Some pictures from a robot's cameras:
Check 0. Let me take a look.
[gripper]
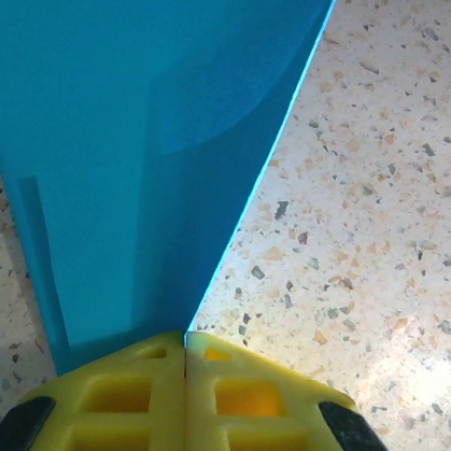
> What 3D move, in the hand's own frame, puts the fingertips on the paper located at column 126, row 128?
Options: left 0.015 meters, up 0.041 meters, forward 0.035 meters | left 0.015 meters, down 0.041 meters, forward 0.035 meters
left 0.015 meters, up 0.041 meters, forward 0.035 meters
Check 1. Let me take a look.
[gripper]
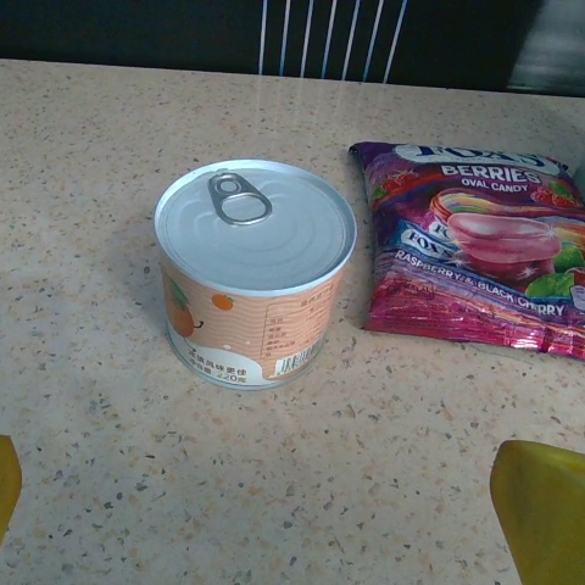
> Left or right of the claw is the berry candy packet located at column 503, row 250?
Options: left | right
right
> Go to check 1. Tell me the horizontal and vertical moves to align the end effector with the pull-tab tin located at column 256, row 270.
Right 0.001 meters, up 0.005 meters.
